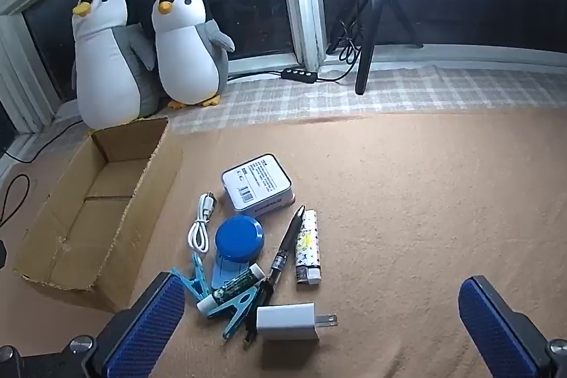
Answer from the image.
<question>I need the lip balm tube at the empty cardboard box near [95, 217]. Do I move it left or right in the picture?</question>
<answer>left</answer>
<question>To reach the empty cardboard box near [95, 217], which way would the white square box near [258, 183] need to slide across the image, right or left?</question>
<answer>left</answer>
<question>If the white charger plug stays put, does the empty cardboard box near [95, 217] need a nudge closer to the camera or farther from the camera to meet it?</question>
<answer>closer</answer>
